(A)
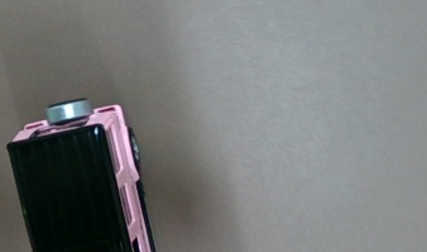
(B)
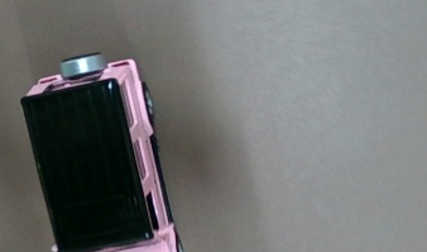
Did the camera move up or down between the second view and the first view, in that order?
up
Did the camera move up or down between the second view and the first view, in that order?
up
